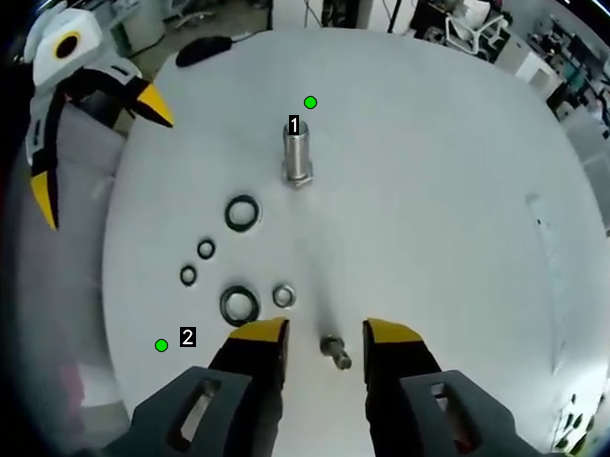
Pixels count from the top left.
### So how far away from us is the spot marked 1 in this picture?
The distance from the camera to the spot marked 1 comes out to 24.8 centimetres.

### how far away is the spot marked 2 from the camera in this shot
The range from the camera to the spot marked 2 is 15.9 centimetres.

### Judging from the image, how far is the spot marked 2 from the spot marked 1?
Straight-line distance, the spot marked 2 to the spot marked 1: 31.0 centimetres.

